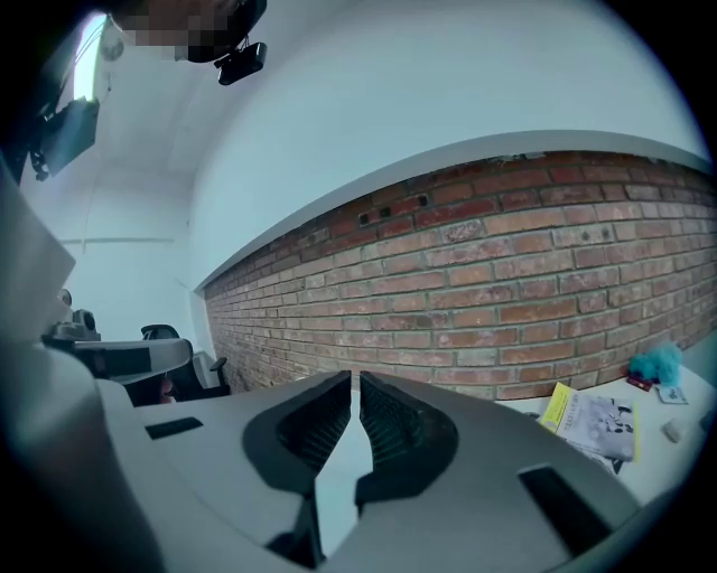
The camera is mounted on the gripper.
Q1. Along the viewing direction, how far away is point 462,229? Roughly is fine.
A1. 395 mm

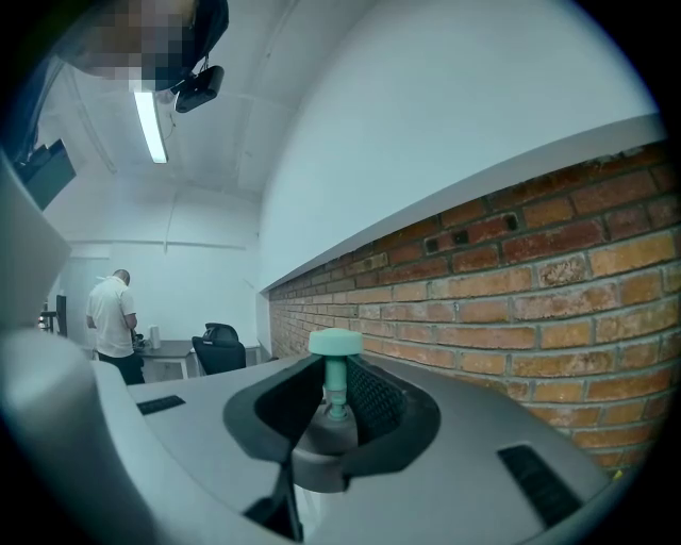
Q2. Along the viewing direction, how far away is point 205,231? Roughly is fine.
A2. 2016 mm

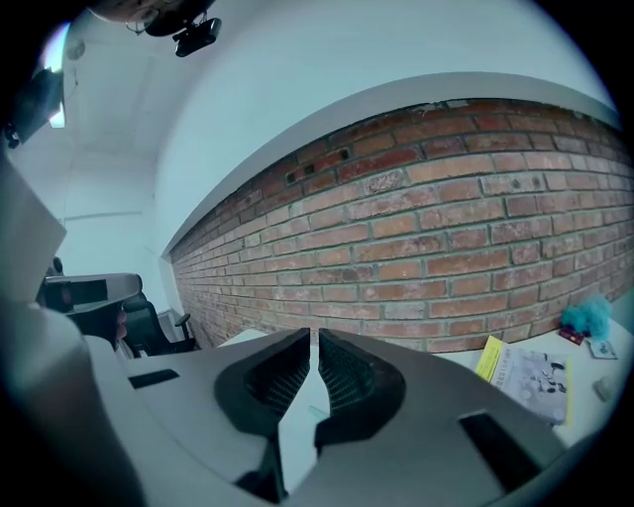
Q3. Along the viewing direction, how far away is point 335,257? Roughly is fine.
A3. 445 mm

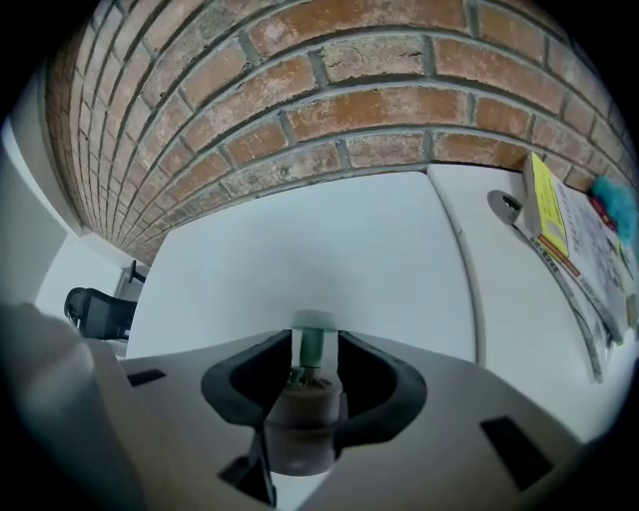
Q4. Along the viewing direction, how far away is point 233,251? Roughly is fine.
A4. 242 mm

